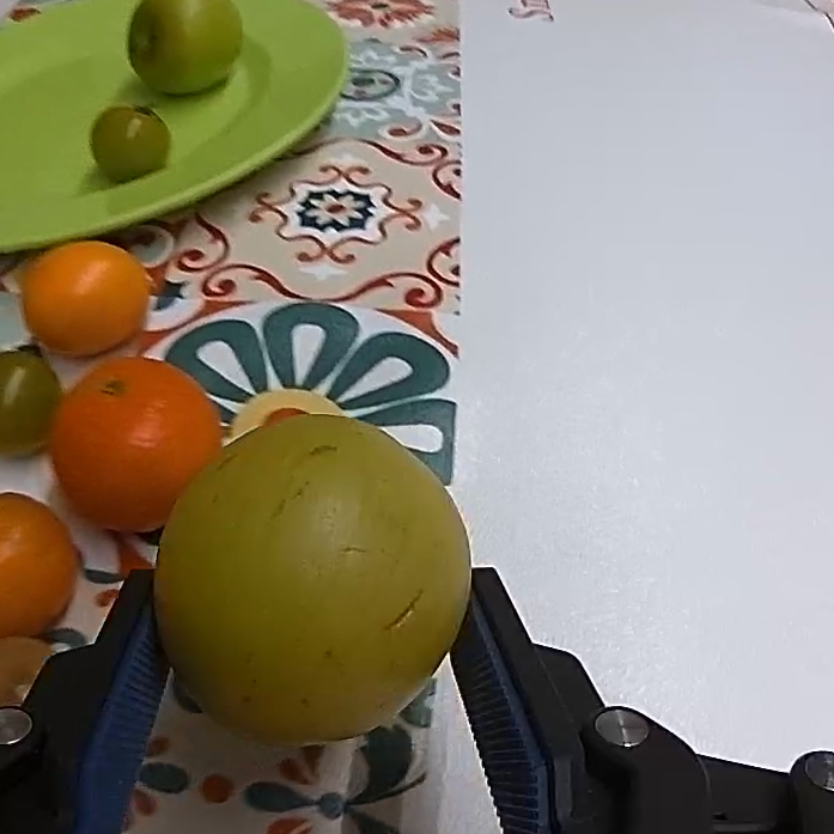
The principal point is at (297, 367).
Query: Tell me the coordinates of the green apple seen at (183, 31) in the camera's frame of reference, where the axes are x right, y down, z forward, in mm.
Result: (-51, -142, 267)
